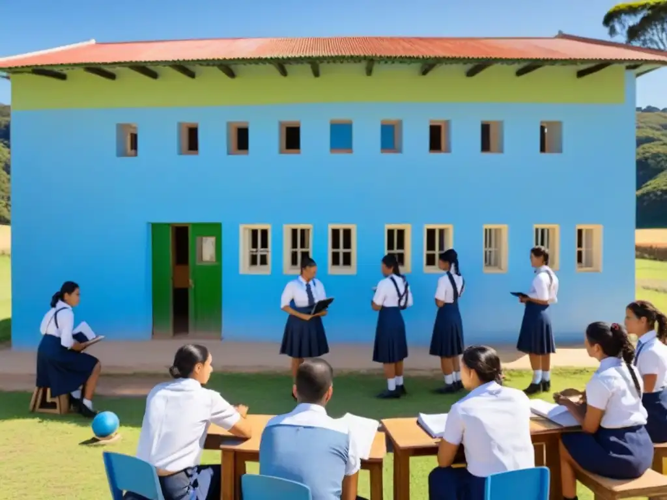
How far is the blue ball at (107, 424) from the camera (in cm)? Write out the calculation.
Endpoints: (91, 424), (119, 424)
Physical size ≈ 26.7 cm
Apparent size = 119 - 91 = 28 px
Focal length ≈ 550 px
Depth = focal length × physical size / apparent size = 550 × 26.7 / 28 = 524.5 cm
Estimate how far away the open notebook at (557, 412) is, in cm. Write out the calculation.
Endpoints: (529, 401), (579, 423)
Physical size ≈ 36.1 cm
Apparent size = √((579 - 529)² + (423 - 401)²) = 55 px
Depth = focal length × physical size / apparent size = 550 × 36.1 / 55 = 361.0 cm
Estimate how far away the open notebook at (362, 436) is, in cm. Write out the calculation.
Endpoints: (373, 419), (360, 459)
Physical size ≈ 24.8 cm
Apparent size = √((373 - 360)² + (459 - 419)²) = 42 px
Depth = focal length × physical size / apparent size = 550 × 24.8 / 42 = 324.8 cm
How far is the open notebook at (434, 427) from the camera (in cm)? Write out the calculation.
Endpoints: (417, 417), (447, 417)
Physical size ≈ 19.1 cm
Apparent size = 447 - 417 = 30 px
Depth = focal length × physical size / apparent size = 550 × 19.1 / 30 = 350.2 cm
